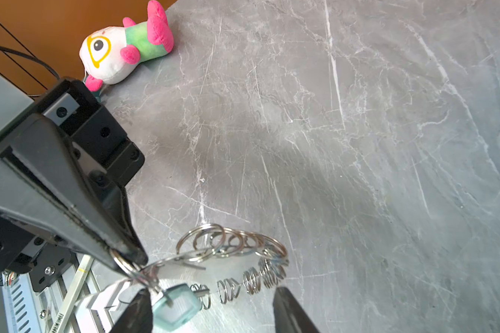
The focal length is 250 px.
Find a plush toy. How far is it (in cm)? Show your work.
Location: (114, 47)
Edges: (85, 69), (167, 22)
Apparent size = √((167 - 85)² + (69 - 22)²) = 95 px
Physical size ≈ 17.8 cm
Distance from the camera = focal length × physical size / apparent size = 250 × 17.8 / 95 = 46.8 cm
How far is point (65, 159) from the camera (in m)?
0.112
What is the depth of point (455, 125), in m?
0.300
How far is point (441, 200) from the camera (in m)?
0.270
